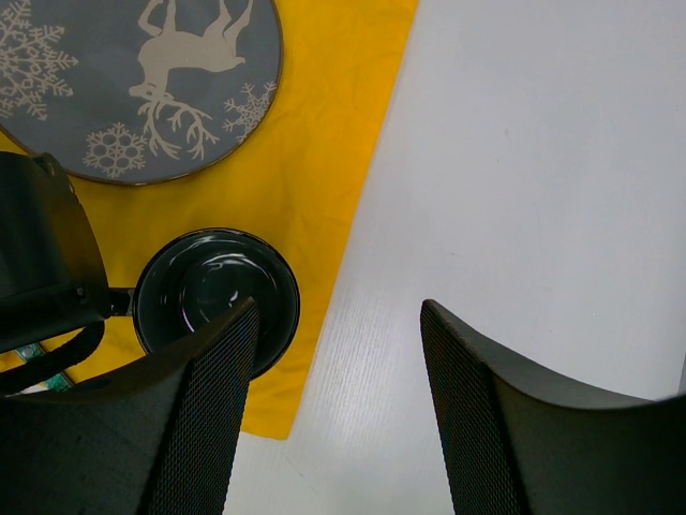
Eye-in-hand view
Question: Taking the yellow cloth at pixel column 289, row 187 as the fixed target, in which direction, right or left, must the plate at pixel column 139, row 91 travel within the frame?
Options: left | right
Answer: right

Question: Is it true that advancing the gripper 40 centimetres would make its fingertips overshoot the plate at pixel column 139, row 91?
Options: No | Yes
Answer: Yes

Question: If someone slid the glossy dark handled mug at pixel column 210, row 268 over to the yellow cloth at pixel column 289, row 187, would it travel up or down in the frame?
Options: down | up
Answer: up

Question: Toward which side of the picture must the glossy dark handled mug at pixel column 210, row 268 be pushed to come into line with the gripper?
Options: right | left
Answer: right

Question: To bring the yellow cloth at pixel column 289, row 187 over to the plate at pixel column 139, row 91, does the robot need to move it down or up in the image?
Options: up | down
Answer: up

